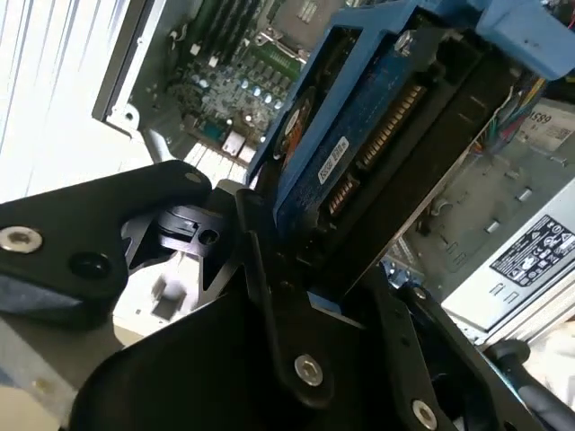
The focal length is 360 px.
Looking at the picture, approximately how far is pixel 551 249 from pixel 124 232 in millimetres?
359

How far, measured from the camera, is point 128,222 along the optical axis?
8.7 cm

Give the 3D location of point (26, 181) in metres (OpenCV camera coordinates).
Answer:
(-0.342, -0.042, 0.463)

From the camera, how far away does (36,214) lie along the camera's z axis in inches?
2.83

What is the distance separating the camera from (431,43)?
0.086 m

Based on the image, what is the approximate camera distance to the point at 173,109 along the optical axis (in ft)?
1.137

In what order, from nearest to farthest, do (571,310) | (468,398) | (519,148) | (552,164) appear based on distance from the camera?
(468,398) < (552,164) < (519,148) < (571,310)

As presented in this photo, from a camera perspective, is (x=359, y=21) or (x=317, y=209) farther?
(x=359, y=21)

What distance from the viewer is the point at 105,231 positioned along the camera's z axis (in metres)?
0.077

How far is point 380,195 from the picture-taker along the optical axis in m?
0.097

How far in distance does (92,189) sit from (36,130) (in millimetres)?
440

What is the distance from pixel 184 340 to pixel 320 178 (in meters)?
0.065

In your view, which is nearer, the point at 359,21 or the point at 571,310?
the point at 359,21

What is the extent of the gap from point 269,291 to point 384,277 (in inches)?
2.05

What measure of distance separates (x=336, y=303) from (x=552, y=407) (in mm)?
655

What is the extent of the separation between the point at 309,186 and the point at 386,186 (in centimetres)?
3.0

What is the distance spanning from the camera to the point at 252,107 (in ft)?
1.319

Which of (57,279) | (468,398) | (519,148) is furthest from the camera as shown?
(519,148)

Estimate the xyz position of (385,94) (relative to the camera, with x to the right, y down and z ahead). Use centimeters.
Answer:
(2.7, -3.2, 9.6)

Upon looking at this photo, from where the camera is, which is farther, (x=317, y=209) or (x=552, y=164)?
(x=552, y=164)

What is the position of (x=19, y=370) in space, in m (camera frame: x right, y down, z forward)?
(-0.046, 0.027, 0.060)

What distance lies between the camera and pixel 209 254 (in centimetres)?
11.0

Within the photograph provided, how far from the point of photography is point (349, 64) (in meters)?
0.123
